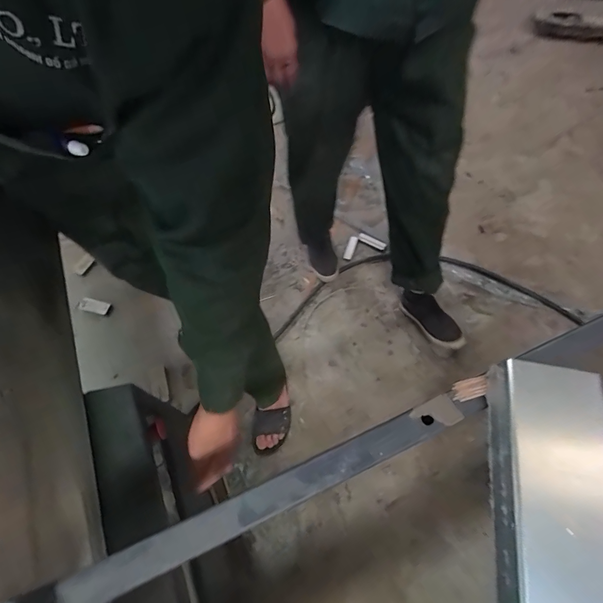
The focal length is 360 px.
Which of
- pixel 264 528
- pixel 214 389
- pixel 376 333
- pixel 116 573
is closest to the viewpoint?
pixel 116 573

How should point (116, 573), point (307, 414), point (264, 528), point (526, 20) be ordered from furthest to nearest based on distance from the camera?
point (526, 20) → point (307, 414) → point (264, 528) → point (116, 573)

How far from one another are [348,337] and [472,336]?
1.481 feet

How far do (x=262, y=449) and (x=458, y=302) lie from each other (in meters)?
0.846

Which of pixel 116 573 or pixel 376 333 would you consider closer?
pixel 116 573

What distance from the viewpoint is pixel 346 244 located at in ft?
4.535

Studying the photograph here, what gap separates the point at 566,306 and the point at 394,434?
4.431 feet

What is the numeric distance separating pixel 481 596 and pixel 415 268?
83.4 cm

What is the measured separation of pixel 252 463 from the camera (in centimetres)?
105.0

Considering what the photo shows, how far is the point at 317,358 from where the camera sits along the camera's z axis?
1201 millimetres

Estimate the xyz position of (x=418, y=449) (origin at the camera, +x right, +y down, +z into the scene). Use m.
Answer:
(0.358, 0.451, 1.084)

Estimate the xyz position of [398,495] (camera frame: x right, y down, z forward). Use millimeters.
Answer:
(271, 545, 997)

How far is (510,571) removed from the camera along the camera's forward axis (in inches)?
10.56

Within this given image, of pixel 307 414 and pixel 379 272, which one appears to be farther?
pixel 379 272

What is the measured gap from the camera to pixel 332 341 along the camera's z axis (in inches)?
49.33

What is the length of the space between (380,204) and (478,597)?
1.259m

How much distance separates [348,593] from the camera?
0.911 meters

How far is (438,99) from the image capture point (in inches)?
26.29

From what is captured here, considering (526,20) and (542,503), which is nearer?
(542,503)

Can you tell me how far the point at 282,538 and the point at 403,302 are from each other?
79.9cm

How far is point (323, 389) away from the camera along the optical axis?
3.795 feet

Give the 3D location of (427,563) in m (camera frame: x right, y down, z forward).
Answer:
(0.329, 0.685, 0.928)

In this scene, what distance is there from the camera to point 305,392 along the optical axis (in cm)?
115.0
